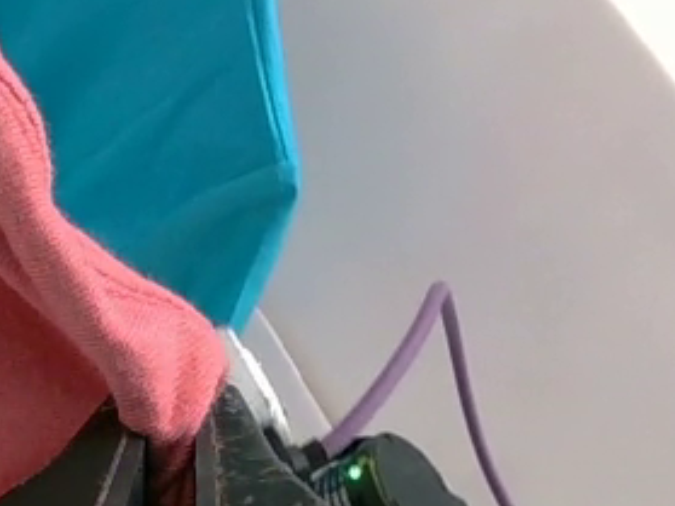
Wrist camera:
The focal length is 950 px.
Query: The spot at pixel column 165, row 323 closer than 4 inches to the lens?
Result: No
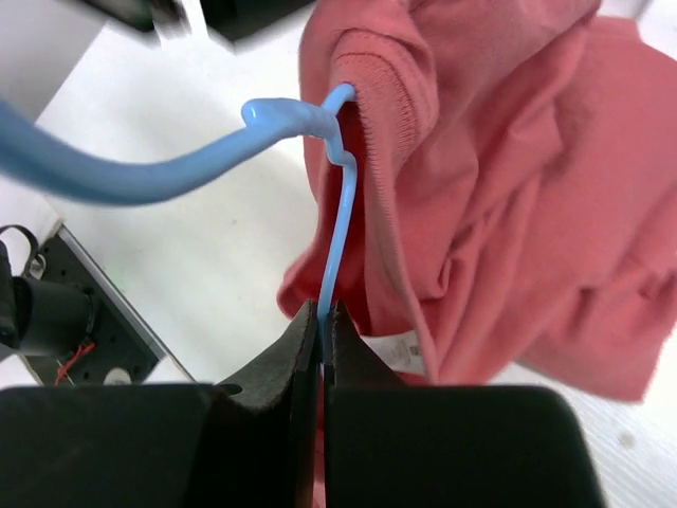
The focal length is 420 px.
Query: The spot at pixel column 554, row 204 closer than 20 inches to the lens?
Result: Yes
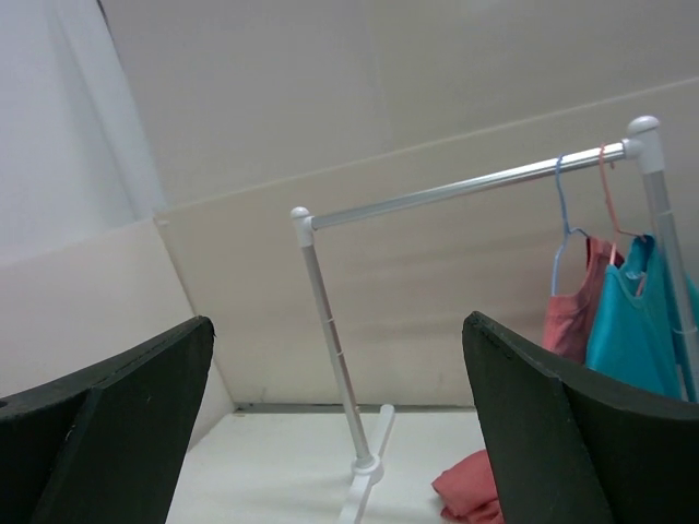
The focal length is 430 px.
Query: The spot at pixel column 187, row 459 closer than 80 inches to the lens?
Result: Yes
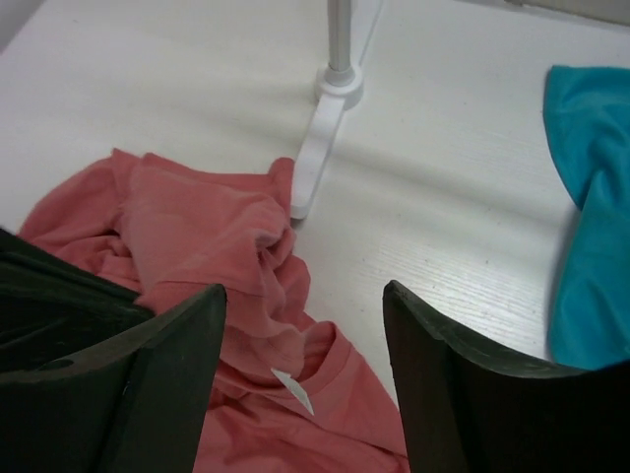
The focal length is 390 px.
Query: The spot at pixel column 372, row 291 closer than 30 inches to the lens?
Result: Yes
